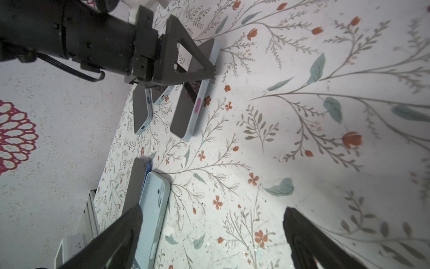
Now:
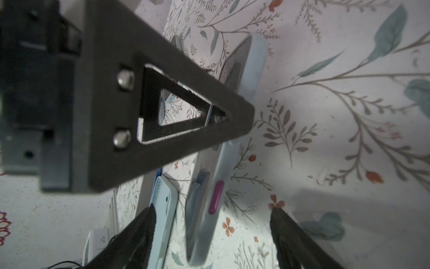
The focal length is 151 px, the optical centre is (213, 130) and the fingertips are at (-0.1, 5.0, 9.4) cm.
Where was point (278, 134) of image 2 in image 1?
[254, 130]
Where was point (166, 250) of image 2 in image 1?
[159, 235]
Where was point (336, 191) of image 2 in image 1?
[289, 165]
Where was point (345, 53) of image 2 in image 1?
[294, 77]
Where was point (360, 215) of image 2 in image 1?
[301, 176]
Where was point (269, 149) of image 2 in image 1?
[248, 141]
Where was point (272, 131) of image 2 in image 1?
[250, 128]
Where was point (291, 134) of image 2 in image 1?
[263, 130]
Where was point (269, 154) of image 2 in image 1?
[248, 145]
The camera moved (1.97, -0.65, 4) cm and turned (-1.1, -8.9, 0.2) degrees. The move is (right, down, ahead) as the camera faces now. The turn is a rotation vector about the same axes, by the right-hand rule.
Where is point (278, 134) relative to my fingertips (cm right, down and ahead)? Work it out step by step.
Match in image 1: (254, 130)
Lens distortion: small
Corrected for the turn = (254, 130) rotated by (1.1, 8.9, -0.2) degrees = (281, 127)
Parallax in y = 127 − 134 = -7 px, too small to triangulate
Depth by eye ≈ 12.2 cm
Right of the camera = (x − centre x) × depth ÷ focal length = (278 − 213) × 12.2 ÷ 151 = 5.3 cm
Down from the camera = (y − centre y) × depth ÷ focal length = (134 − 130) × 12.2 ÷ 151 = 0.3 cm
Offset = (right, down, depth) − fingertips = (5.3, 0.3, 12.2) − (-0.1, 5.0, 9.4) = (5.4, -4.7, 2.8) cm
Is that point where the fingertips would close? no
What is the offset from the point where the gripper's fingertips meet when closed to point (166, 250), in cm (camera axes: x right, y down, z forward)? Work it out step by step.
Match in image 1: (159, 235)
Lens distortion: small
Corrected for the turn = (159, 235) rotated by (1.1, 8.9, -0.2) degrees = (185, 227)
Parallax in y = 227 − 250 = -23 px
Pixels from centre = 227 − 130 = 97 px
Depth = (focal length × move down − pixels from centre × move ahead) ÷ parallax = (151 × (-0.65) − 97 × 4) ÷ (-23) = (-98.15 − 388) ÷ (-23) = -486.15 ÷ (-23) = 21.1 cm
Right of the camera ≈ -6.7 cm
Down from the camera ≈ 15.7 cm
Offset = (right, down, depth) − fingertips = (-6.7, 15.7, 21.1) − (-0.1, 5.0, 9.4) = (-6.6, 10.7, 11.7) cm
Is that point where the fingertips would close? no
